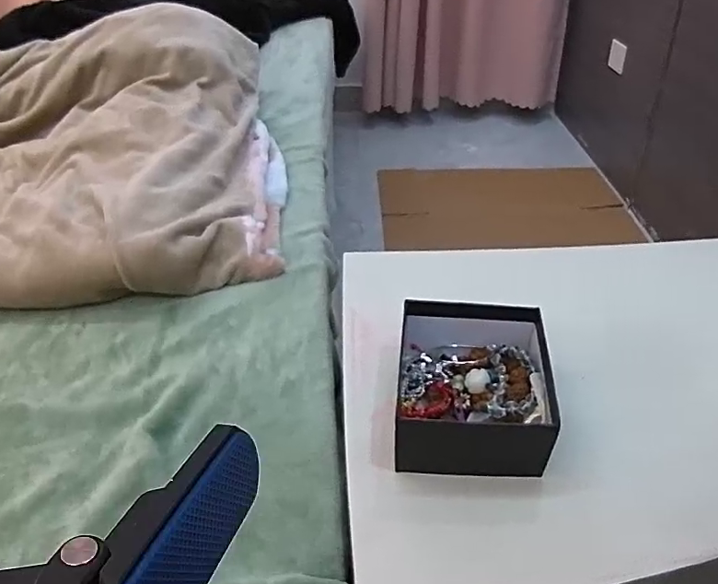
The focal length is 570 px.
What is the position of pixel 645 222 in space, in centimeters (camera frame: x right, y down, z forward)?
(75.9, -18.4, 136.5)

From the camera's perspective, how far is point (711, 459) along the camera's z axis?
35.5 centimetres

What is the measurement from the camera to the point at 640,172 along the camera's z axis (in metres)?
1.37

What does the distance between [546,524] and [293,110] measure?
0.76m

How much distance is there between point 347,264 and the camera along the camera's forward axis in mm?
564

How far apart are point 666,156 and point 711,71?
0.915 ft

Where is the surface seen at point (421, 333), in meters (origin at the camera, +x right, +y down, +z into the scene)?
(0.049, 0.033, 0.447)

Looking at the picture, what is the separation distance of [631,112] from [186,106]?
4.016 ft

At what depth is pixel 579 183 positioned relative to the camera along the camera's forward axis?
1.57 metres

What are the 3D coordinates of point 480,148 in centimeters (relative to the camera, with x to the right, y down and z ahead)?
(38.3, -46.4, 176.2)

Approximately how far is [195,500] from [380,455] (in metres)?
0.31

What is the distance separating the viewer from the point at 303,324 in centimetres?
51.0

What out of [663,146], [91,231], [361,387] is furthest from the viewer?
[663,146]

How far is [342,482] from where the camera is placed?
0.39 meters

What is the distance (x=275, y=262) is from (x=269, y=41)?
86.7cm

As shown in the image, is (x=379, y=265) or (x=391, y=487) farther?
(x=379, y=265)

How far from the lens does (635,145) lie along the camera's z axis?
1388 millimetres

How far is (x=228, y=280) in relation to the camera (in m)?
0.55

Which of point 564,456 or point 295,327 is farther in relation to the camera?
point 295,327

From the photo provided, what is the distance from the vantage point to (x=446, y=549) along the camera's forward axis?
0.33 meters

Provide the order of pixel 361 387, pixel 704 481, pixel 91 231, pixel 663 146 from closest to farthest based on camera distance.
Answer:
pixel 704 481 → pixel 361 387 → pixel 91 231 → pixel 663 146

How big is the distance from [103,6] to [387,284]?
705mm
